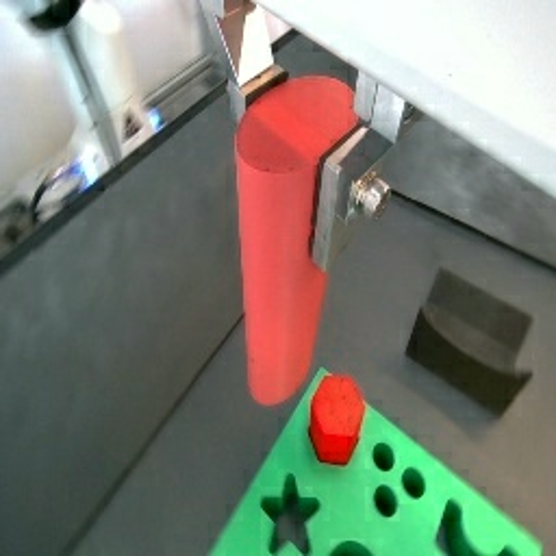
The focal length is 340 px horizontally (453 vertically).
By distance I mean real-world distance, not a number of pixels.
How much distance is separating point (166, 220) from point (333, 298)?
251mm

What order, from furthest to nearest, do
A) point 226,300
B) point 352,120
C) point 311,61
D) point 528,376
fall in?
point 311,61 > point 226,300 > point 528,376 > point 352,120

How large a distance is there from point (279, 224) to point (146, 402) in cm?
34.0

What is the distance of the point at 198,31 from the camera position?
1.110 metres

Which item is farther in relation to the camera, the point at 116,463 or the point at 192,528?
the point at 116,463

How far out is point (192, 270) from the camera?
457 mm

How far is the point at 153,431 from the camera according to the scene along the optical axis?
41.6cm

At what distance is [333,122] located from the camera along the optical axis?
0.138 meters

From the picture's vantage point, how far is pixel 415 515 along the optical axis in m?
0.312

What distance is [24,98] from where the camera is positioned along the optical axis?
0.768 metres

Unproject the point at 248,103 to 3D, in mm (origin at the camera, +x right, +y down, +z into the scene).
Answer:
(-10, -56, 144)

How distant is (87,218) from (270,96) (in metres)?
0.322

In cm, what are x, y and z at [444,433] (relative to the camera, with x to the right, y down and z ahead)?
(20.3, 13.5, 39.7)

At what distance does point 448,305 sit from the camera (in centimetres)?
47.3

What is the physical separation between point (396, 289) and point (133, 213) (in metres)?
0.376

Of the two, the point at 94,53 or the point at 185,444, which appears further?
the point at 94,53

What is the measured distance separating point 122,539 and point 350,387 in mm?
274

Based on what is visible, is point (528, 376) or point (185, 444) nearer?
point (528, 376)

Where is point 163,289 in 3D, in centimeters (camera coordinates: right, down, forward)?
(-13.7, 0.9, 43.4)

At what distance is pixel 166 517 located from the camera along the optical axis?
372 mm

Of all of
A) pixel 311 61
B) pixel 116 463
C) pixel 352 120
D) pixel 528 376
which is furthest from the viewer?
pixel 311 61

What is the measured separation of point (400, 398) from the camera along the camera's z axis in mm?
423

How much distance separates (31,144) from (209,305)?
647 millimetres
